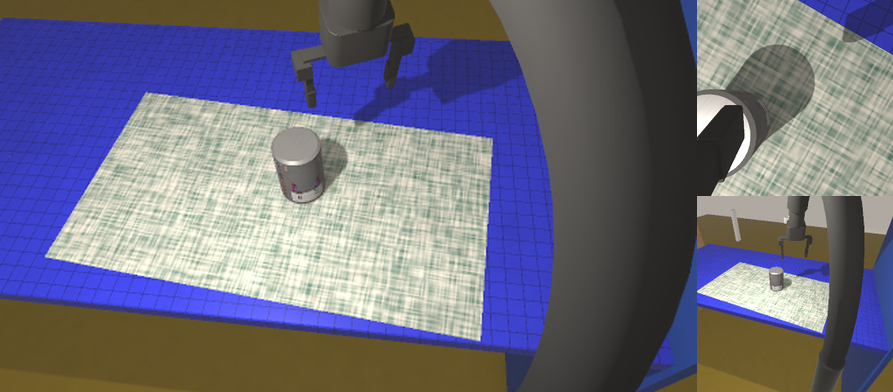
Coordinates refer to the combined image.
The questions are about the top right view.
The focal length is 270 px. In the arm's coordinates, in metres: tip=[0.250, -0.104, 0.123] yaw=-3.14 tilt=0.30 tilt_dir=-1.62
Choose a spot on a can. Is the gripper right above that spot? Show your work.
Can: at (703, 111)
Where the gripper would land: (817, 107)
Gap right in the image ≈ -0.097 m
Gap up in the image ≈ 0.002 m
Image right, in the arm's axes = (cos(yaw), sin(yaw)) = (cos(-3.14), sin(-3.14)) = (-1.000, -0.002)
Image up, in the arm's axes = (-sin(yaw), cos(yaw)) = (0.002, -1.000)
Move = gap right * image right + gap up * image up = -0.097 * (-1.000, -0.002) + 0.002 * (0.002, -1.000) = (0.097, -0.002) m
Goal = tip + move = (0.250, -0.104) + (0.097, -0.002) = (0.347, -0.106) m
Distance to move = sqrt(0.097^2 + (-0.002)^2) = 0.097 m
Lined up (within 0.02 m)? 0.097 >= 0.02, so no
